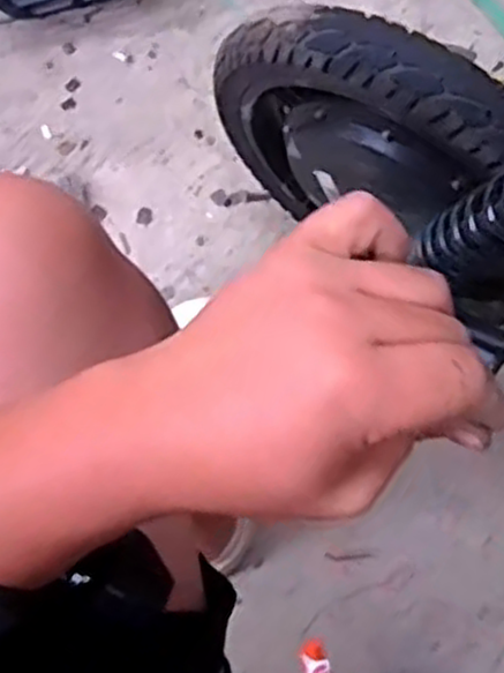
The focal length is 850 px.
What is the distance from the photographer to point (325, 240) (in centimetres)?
29.7

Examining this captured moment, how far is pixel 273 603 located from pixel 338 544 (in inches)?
3.43

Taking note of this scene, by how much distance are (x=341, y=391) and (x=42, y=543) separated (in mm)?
128

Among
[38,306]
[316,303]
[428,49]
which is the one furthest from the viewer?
[428,49]

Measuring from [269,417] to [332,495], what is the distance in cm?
3.5

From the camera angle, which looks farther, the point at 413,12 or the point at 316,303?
the point at 413,12

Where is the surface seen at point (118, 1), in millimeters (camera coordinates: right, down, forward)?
(-185, -460, 1155)

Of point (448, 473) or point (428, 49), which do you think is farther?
point (448, 473)

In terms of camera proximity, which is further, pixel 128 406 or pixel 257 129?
pixel 257 129

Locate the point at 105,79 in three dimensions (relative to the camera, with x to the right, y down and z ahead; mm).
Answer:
(-194, -343, 1129)

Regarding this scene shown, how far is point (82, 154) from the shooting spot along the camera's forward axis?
109.5 cm

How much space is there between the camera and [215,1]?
45.34 inches

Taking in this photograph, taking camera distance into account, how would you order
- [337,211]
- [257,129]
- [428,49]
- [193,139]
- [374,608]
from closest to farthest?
[337,211] < [428,49] < [257,129] < [374,608] < [193,139]

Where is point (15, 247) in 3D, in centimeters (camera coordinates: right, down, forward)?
(-11.2, -4.4, 42.1)

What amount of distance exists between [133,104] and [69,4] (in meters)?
0.179

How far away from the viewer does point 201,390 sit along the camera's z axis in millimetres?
286

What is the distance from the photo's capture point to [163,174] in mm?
1072

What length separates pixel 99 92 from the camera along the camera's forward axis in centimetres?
112.4

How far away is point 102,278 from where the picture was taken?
1.443 ft

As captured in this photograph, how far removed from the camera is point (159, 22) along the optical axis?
45.23 inches

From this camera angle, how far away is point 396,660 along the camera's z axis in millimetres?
872

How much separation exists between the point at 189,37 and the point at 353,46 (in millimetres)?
602

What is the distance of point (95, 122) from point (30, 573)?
87.3cm
